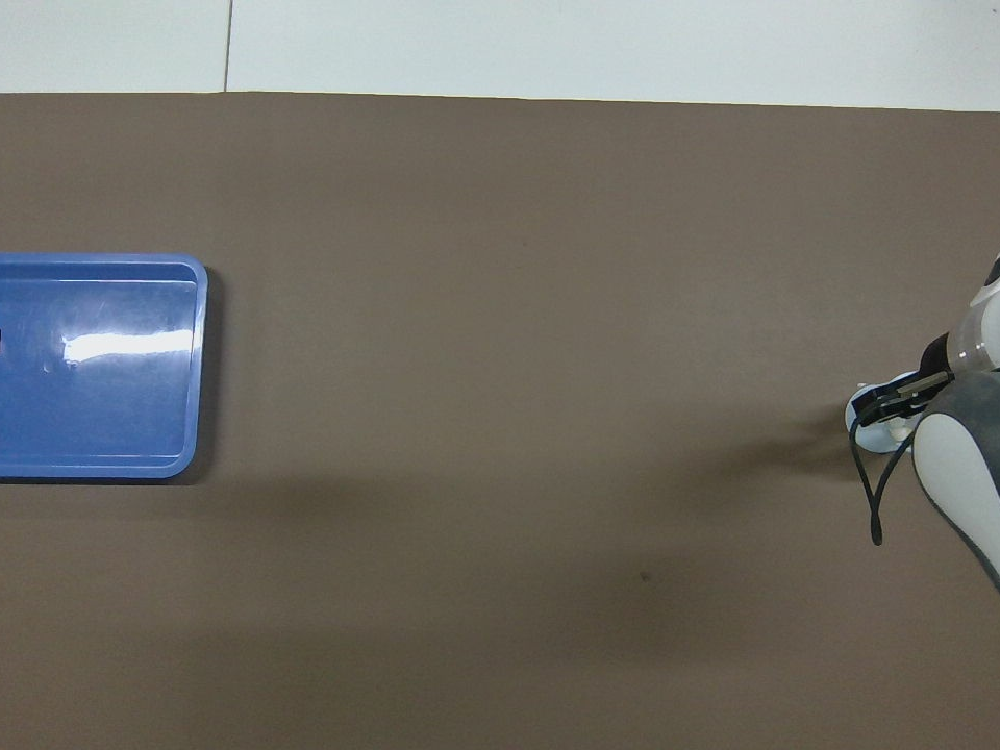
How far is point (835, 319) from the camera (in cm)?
89.5
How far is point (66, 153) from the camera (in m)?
0.922
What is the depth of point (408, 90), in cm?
93.1
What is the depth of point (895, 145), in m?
0.933
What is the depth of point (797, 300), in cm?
89.8
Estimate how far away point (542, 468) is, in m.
0.862
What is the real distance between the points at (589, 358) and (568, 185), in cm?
22.9
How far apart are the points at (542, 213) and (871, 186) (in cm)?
42.8
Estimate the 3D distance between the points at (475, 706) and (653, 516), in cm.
30.3
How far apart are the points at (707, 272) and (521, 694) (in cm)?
55.7
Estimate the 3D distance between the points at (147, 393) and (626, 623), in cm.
63.7
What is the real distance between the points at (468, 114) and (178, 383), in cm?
49.6
